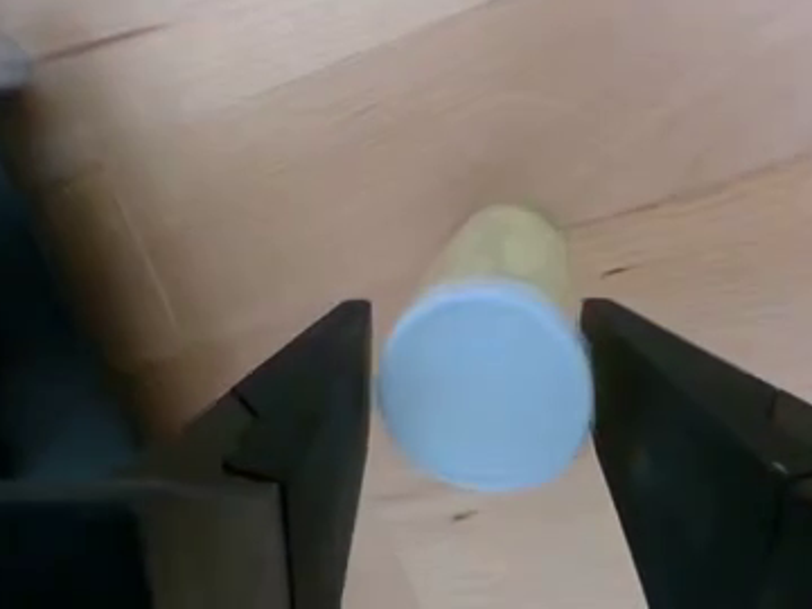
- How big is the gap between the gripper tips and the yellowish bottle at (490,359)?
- Around 24 millimeters
